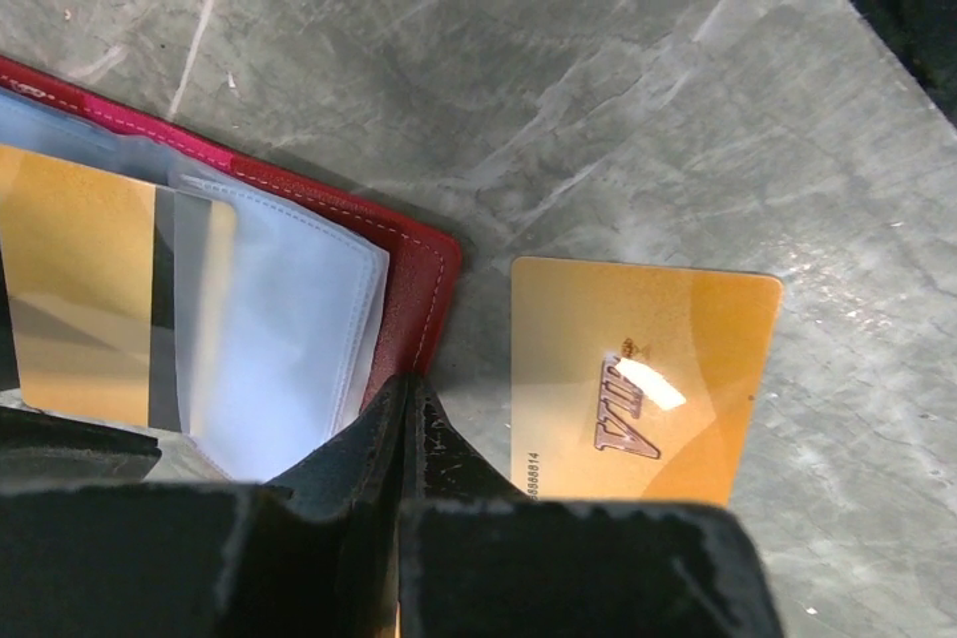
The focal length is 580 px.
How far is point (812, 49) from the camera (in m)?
0.092
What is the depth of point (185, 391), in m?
0.171
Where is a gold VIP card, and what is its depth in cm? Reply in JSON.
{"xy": [641, 338], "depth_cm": 12.6}
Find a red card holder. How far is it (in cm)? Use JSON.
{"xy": [422, 249], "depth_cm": 13.2}
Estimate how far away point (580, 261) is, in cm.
12.2
